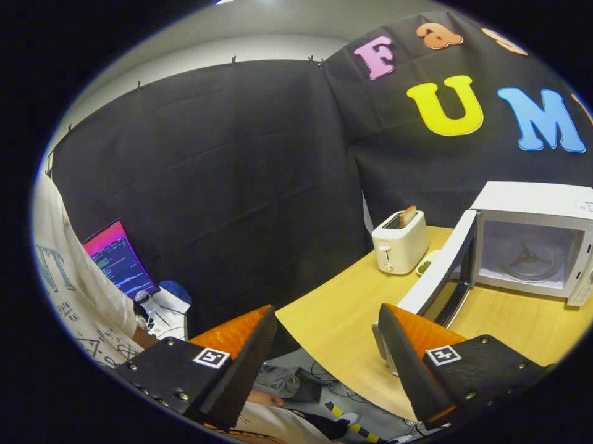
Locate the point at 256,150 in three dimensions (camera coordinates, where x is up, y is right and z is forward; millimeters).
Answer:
(379, -195, 881)

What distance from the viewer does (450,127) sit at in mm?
550

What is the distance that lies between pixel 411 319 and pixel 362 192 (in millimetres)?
1139

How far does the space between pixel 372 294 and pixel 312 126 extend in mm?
944

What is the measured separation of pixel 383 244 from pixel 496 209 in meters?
0.356

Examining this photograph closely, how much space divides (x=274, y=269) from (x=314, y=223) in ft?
1.096

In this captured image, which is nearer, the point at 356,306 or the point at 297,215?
the point at 356,306

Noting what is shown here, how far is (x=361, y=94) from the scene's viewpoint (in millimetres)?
849

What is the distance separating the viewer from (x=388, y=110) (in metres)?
0.770

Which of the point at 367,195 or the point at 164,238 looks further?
the point at 367,195

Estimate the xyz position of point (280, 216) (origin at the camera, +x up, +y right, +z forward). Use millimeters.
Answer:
(33, -77, 970)

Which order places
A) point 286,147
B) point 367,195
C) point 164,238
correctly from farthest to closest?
point 367,195 → point 286,147 → point 164,238

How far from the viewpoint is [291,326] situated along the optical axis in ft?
1.743

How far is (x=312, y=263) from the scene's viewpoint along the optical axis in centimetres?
105.7

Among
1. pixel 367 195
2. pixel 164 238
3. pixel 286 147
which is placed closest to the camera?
pixel 164 238

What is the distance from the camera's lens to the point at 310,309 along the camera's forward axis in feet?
1.929

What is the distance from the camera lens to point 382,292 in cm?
52.7

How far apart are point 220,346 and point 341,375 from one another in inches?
15.38

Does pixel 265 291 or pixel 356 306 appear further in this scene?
pixel 265 291

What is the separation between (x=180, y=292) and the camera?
0.806 m

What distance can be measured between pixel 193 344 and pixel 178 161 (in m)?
0.920

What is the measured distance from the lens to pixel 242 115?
0.821 meters

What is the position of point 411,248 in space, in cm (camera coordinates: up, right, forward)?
(-9.1, 34.9, 54.2)
